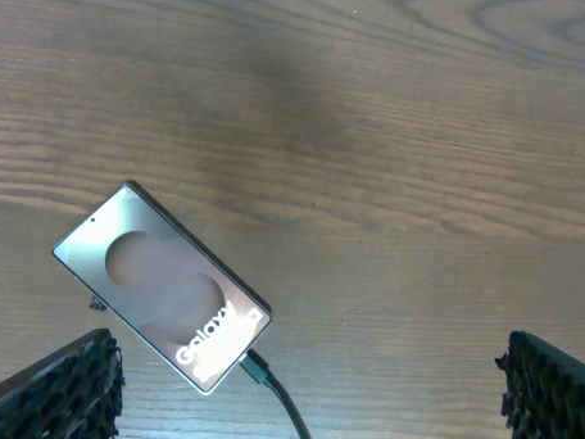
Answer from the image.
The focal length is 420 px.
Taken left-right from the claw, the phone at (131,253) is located 0.152 m to the left.
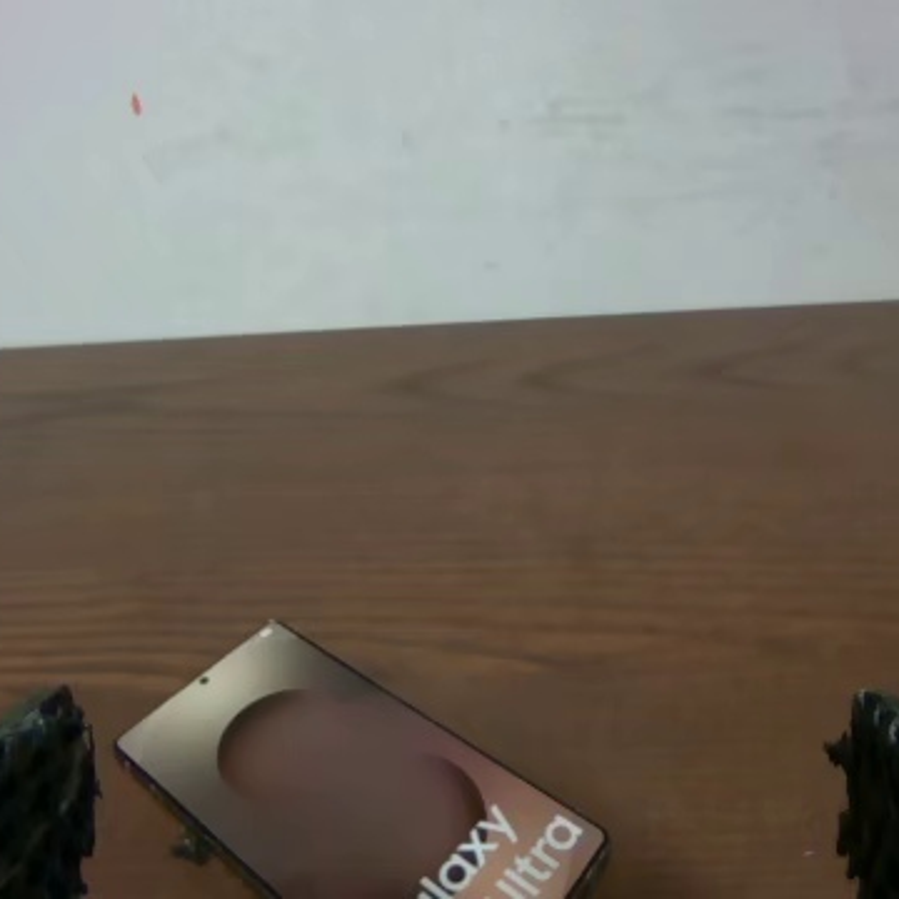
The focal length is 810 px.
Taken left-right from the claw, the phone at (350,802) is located 0.045 m to the left.
